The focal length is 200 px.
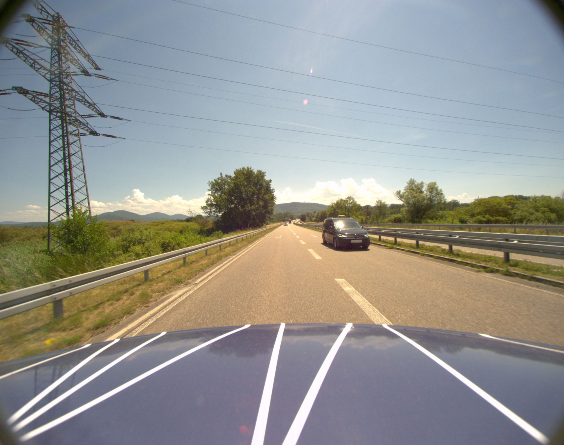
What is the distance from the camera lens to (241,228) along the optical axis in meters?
52.1

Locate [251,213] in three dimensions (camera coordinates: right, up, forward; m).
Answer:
(-8.62, 3.01, 53.62)

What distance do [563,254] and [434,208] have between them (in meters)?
45.0

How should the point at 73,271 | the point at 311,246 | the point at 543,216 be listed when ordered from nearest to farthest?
the point at 73,271
the point at 311,246
the point at 543,216

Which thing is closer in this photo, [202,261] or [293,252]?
[202,261]

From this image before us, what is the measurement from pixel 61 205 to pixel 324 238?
86.1 ft

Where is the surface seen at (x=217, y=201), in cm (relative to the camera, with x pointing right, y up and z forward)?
(-1478, 534, 4493)

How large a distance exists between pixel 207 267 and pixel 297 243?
29.4 ft

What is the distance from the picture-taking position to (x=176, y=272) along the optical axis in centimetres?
680

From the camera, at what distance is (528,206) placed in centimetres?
3075

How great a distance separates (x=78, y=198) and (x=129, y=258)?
16011 mm

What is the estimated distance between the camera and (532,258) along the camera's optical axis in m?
5.14

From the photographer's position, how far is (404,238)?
35.0 feet

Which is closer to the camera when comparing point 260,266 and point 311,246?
point 260,266

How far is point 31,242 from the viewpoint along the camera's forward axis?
26.9 meters

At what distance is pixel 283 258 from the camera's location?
30.1 ft

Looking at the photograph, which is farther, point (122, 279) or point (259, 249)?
point (259, 249)

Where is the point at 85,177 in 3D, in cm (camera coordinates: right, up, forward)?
(-2085, 496, 2091)

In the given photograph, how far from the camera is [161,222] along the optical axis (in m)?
41.4

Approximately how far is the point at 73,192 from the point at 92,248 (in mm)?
12718

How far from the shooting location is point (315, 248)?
12459 millimetres

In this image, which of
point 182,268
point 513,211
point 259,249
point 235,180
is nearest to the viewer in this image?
point 182,268

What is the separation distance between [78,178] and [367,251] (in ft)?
94.1
